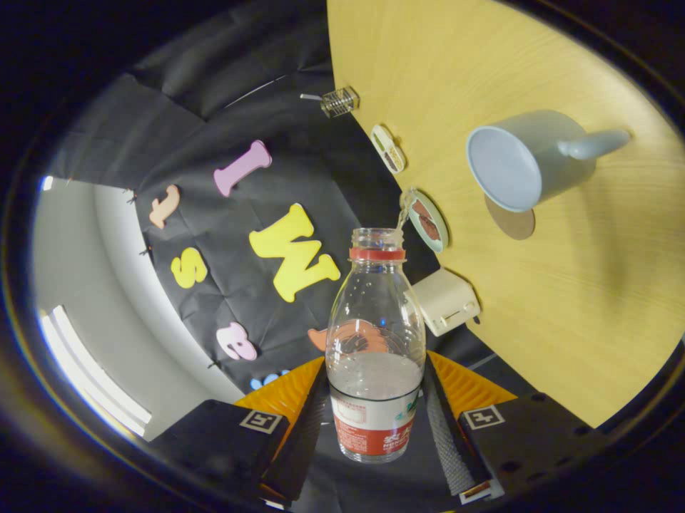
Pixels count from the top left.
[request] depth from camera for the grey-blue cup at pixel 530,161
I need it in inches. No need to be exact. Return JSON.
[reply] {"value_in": 4}
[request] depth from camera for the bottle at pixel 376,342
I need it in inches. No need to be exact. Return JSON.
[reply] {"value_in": 4}
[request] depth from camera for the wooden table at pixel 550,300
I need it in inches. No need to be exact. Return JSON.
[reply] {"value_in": 10}
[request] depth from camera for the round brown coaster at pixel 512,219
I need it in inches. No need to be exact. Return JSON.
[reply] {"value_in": 11}
